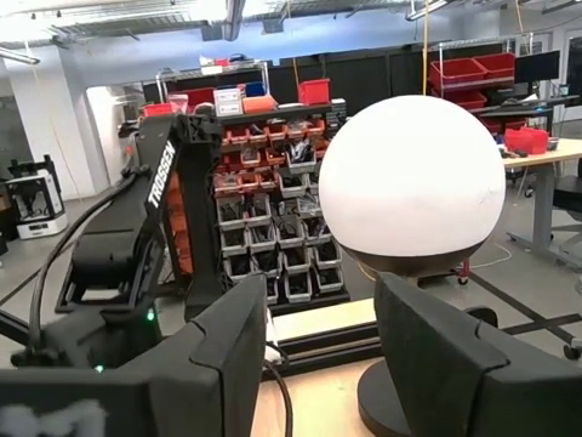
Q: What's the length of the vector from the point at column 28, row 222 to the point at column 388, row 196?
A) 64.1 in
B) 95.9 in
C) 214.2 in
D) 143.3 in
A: C
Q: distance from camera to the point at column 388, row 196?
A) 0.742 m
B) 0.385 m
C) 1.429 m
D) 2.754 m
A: B
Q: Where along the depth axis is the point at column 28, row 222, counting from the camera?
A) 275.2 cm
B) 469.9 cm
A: B
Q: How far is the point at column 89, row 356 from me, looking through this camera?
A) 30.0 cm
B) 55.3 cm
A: A
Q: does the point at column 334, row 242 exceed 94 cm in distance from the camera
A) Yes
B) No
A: A
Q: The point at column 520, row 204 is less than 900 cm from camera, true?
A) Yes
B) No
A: A
